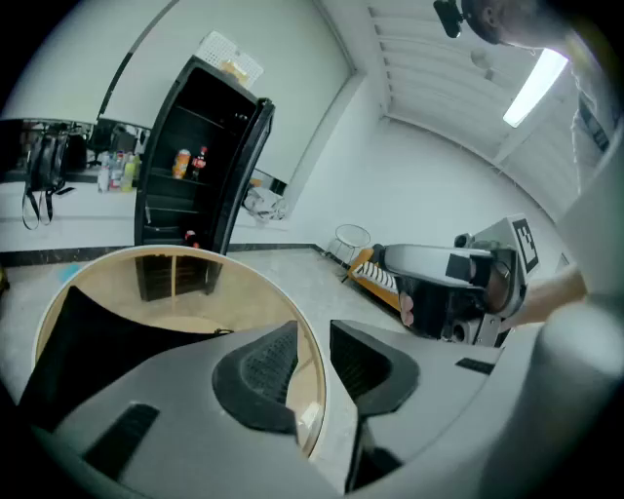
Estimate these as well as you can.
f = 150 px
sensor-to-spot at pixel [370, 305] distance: 1.69 metres
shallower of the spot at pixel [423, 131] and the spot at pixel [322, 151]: the spot at pixel [322, 151]
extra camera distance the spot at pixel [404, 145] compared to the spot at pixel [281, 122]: 0.82 metres
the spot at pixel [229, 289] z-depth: 0.47 metres
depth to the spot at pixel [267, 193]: 1.40 metres
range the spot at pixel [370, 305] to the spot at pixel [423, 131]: 2.95 metres
